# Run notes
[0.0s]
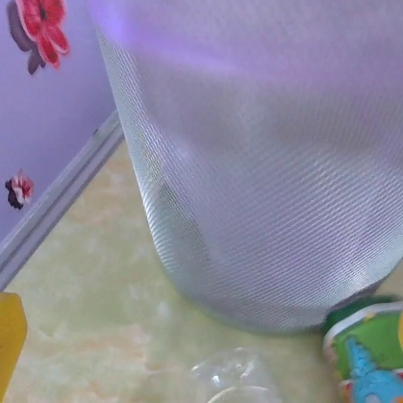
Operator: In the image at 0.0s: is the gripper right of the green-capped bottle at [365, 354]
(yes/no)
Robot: No
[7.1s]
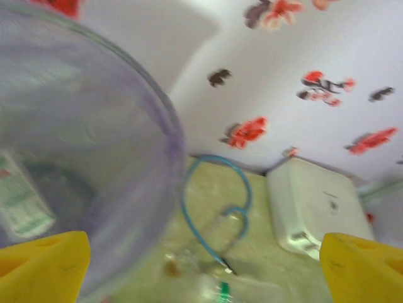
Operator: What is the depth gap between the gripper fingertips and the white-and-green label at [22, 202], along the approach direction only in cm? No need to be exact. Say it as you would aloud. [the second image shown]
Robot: Seventeen centimetres
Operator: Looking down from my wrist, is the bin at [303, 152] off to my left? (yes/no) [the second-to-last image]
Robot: No
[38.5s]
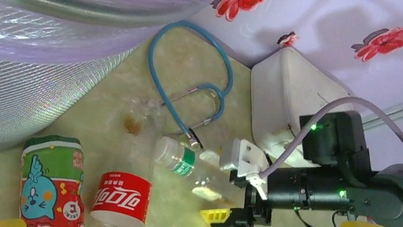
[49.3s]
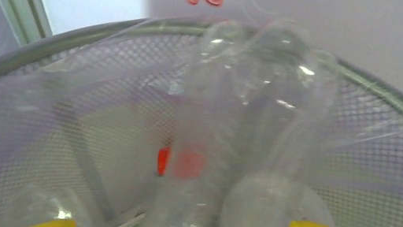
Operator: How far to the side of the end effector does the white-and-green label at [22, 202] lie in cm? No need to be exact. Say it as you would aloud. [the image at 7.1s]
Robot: Left: twenty-three centimetres
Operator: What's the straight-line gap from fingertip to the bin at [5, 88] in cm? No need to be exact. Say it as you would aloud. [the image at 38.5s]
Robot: Fifteen centimetres
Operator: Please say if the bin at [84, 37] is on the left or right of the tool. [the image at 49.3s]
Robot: Left
